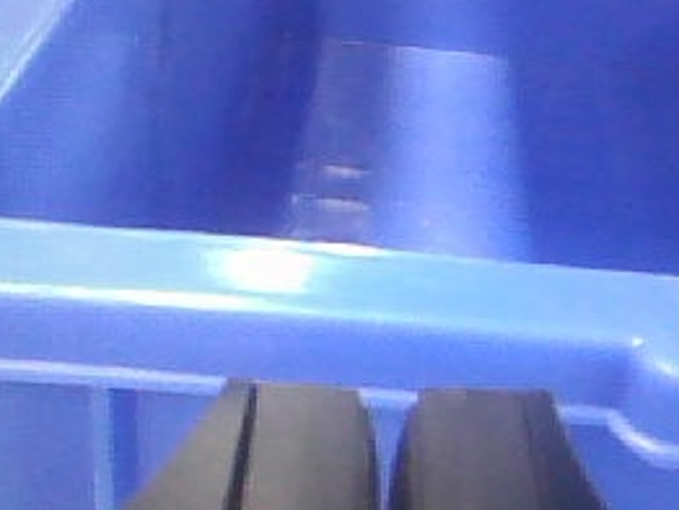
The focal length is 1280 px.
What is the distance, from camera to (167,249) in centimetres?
18.5

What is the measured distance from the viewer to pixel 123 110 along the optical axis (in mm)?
303

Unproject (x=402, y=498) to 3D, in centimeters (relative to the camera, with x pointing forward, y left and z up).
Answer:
(10.3, -0.5, -1.9)

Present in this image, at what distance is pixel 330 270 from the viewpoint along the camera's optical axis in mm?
184

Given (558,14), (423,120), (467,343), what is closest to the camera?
(467,343)

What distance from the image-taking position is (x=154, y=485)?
0.100 metres

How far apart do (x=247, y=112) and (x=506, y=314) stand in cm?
33.0

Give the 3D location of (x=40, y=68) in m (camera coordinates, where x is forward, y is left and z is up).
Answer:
(0.239, 0.056, 0.035)

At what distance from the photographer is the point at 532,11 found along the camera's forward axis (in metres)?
0.624

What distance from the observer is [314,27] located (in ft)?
2.041

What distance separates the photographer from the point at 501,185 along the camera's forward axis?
1.756 ft

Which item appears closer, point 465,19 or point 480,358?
point 480,358

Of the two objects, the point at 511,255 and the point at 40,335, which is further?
the point at 511,255

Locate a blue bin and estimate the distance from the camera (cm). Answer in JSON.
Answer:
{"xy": [335, 286], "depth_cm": 18.2}

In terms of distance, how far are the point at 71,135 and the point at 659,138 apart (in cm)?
37.5

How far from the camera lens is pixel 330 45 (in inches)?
24.85

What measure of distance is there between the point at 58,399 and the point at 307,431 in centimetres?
8.9

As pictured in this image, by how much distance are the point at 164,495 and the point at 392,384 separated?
8.8cm
